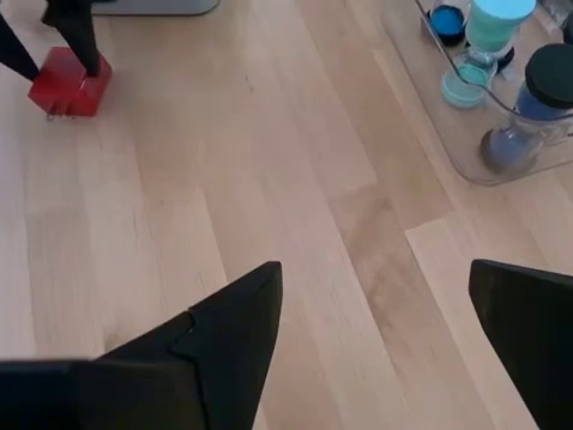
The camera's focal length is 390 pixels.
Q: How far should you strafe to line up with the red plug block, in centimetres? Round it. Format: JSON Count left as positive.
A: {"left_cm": 25}
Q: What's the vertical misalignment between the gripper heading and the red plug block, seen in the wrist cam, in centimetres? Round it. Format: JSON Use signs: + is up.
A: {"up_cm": 4}
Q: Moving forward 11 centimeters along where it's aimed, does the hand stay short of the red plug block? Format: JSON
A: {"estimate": true}
